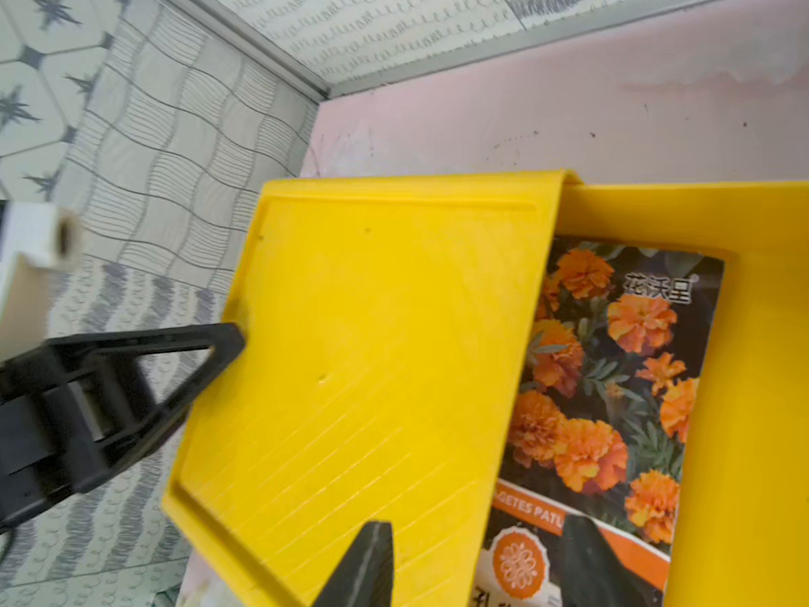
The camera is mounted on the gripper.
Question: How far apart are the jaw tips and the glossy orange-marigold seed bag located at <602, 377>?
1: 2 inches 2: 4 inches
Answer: 2

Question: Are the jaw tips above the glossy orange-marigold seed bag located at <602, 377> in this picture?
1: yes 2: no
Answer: 2

